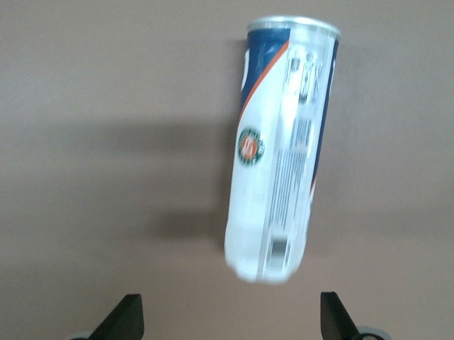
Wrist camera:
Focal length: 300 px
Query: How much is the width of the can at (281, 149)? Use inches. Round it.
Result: Roughly 3 in.
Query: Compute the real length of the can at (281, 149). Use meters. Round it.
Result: I'd put the can at (281, 149) at 0.21 m.
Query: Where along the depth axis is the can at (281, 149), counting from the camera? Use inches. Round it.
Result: It's roughly 9 in from the lens.
